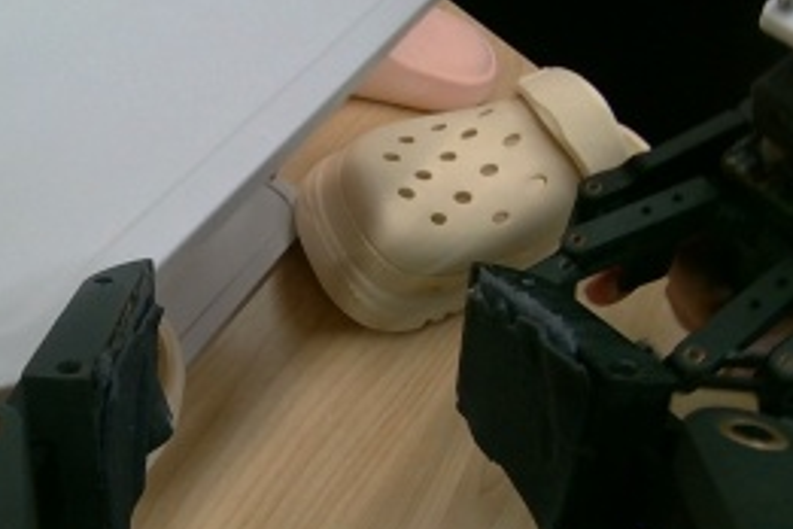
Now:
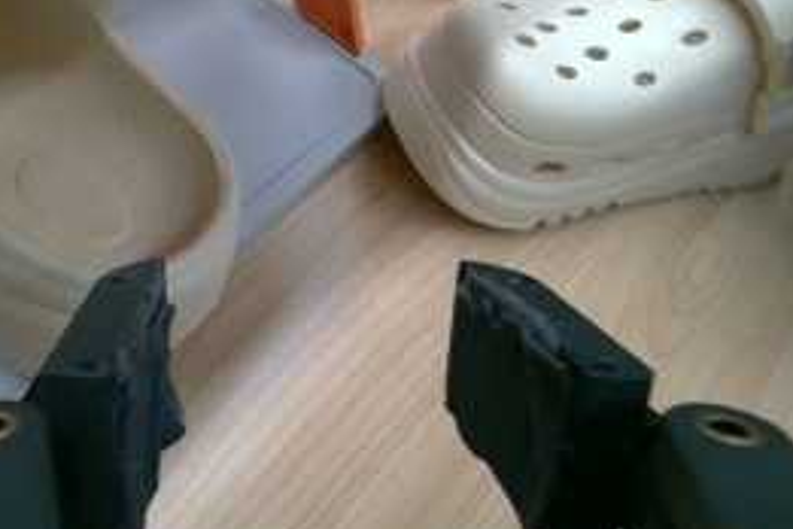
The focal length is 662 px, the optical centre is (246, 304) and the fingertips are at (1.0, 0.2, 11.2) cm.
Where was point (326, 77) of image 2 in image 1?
[251, 201]
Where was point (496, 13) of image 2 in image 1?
[382, 164]
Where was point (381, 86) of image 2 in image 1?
[293, 209]
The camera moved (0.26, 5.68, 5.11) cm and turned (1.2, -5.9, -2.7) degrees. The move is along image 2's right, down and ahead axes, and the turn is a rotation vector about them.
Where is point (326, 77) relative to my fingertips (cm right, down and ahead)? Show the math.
In image 1: (251, 201)
Lens distortion: small
Without the rotation = (251, 201) rotated by (-1.2, 5.9, 2.7) degrees = (324, 217)
Parallax in y = 217 - 77 = 140 px
Pixels from centre = 217 - 304 = -87 px
Depth = (focal length * move down - pixels from centre * move ahead) / parallax = (662 * 5.68 - (-87) * 5.11) / 140 = (3760.16 - (-444.57)) / 140 = 4204.73 / 140 = 30.0 cm
Right of the camera = (x - centre x) * depth / focal length = (326 - 246) * 30.0 / 662 = 3.6 cm
Down from the camera = (y - centre y) * depth / focal length = (77 - 304) * 30.0 / 662 = -10.3 cm
From the fingertips = (right, down, depth) - fingertips = (3.6, -10.3, 30.0) - (1.0, 0.2, 11.2) = (2.6, -10.5, 18.8) cm
Between the fingers? no
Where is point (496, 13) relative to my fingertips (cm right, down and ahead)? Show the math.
In image 1: (382, 164)
Lens distortion: small
Without the rotation = (382, 164) rotated by (-1.2, 5.9, 2.7) degrees = (460, 183)
Parallax in y = 183 - 13 = 170 px
Pixels from centre = 183 - 304 = -121 px
Depth = (focal length * move down - pixels from centre * move ahead) / parallax = (662 * 5.68 - (-121) * 5.11) / 170 = (3760.16 - (-618.31)) / 170 = 4378.47 / 170 = 25.8 cm
Right of the camera = (x - centre x) * depth / focal length = (496 - 246) * 25.8 / 662 = 9.7 cm
Down from the camera = (y - centre y) * depth / focal length = (13 - 304) * 25.8 / 662 = -11.3 cm
From the fingertips = (right, down, depth) - fingertips = (9.7, -11.3, 25.8) - (1.0, 0.2, 11.2) = (8.7, -11.5, 14.6) cm
Between the fingers? no
